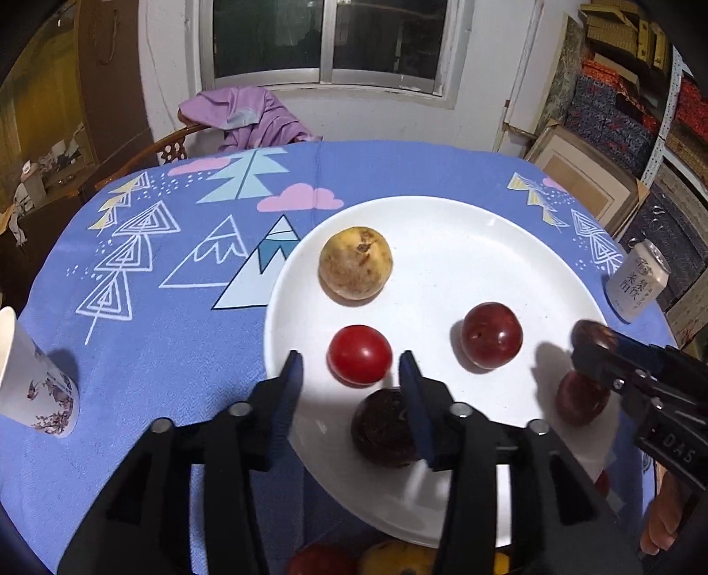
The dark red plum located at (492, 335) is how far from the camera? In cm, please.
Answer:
Roughly 13.5 cm.
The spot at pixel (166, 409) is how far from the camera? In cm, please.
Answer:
Roughly 12.8 cm.
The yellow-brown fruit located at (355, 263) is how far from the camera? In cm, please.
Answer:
Roughly 15.5 cm.
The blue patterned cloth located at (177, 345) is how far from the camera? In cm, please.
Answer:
Roughly 15.6 cm.
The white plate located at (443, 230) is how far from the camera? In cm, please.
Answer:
Roughly 22.2 cm.
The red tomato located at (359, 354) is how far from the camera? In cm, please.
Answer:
Roughly 12.2 cm.
